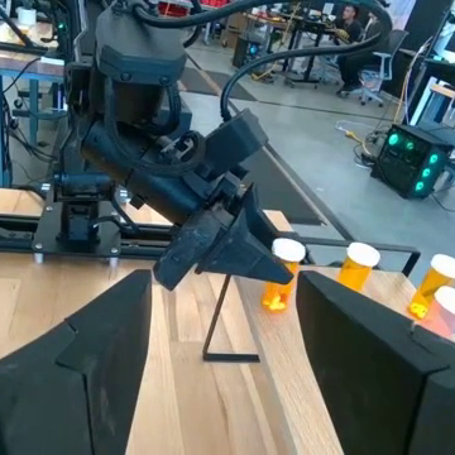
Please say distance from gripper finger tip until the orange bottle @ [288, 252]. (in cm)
24.0
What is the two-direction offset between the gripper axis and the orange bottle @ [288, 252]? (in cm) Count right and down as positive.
(7.3, 8.4)
